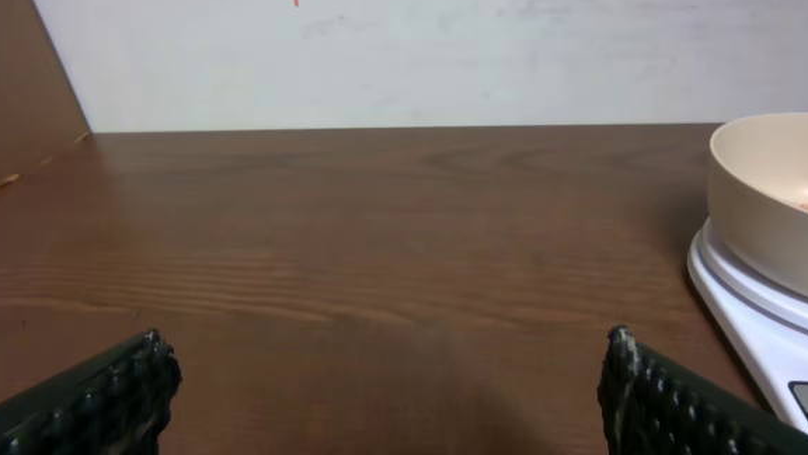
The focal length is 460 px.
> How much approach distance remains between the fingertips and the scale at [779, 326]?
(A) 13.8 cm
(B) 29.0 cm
A
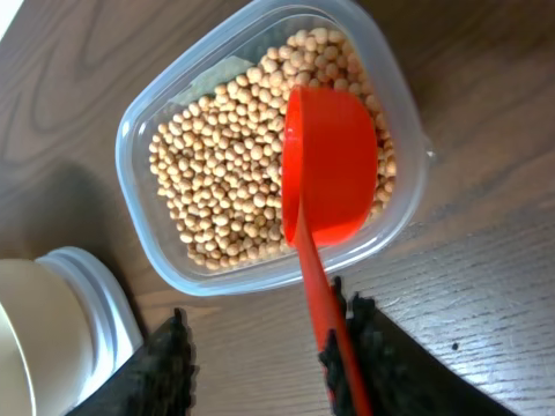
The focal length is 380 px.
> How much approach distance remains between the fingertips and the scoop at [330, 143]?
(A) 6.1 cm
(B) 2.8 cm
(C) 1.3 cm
A
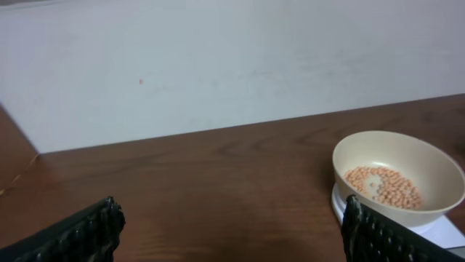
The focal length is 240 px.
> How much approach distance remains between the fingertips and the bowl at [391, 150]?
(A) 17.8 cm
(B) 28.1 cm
B
